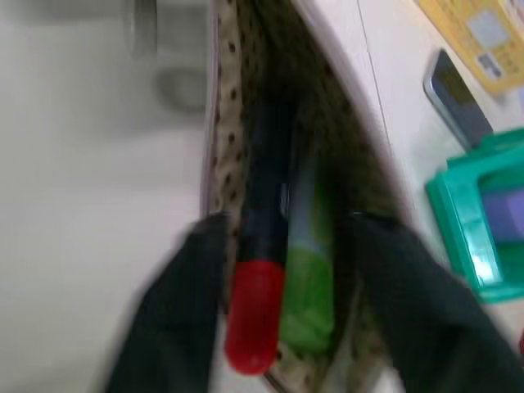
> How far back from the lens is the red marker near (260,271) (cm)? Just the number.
10.6
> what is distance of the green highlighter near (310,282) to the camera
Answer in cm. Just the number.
10.7
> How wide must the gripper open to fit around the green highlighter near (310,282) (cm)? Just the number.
1.6
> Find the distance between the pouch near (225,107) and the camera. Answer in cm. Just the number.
12.8
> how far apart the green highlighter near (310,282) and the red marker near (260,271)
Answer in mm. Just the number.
17
